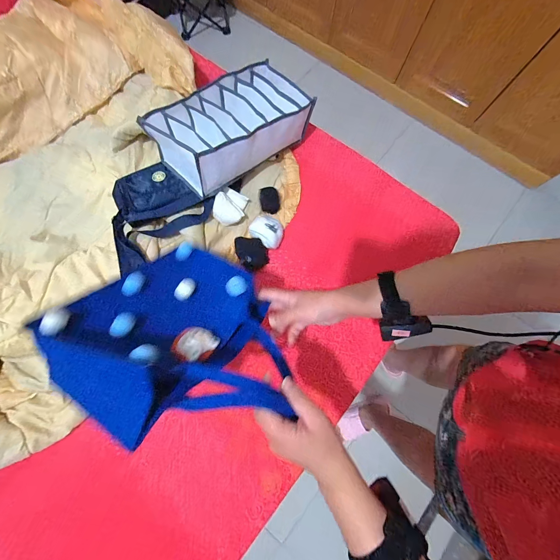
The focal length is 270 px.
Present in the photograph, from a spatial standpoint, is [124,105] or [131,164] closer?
[131,164]

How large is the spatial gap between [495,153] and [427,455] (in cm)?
128.5

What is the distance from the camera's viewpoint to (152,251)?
626 mm

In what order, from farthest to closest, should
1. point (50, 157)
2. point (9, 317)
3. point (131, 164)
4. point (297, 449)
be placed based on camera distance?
point (50, 157), point (131, 164), point (9, 317), point (297, 449)

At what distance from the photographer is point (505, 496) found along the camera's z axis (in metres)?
0.389

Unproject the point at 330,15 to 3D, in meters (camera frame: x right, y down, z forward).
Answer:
(0.220, -1.176, 1.187)

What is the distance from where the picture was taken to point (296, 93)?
0.670m

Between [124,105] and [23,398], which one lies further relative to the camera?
[124,105]

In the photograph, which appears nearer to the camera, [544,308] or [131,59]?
[544,308]

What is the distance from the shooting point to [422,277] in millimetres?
368

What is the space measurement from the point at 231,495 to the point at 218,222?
23.45 inches

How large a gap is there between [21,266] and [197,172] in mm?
491

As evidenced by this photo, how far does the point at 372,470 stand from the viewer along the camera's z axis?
0.931 m

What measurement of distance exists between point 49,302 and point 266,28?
6.364ft

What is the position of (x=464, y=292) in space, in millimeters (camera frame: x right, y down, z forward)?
(223, 14, 347)

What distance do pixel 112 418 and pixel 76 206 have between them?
63.8cm

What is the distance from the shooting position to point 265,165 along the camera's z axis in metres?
0.737

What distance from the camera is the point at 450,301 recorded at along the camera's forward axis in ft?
1.180

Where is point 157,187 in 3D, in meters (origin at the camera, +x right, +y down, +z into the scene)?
(-0.300, -0.226, 0.638)

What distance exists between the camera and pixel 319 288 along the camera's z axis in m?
0.675

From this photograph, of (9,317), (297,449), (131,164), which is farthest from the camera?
(131,164)

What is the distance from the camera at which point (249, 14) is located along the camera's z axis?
5.099 feet

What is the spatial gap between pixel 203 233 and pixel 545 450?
0.647m
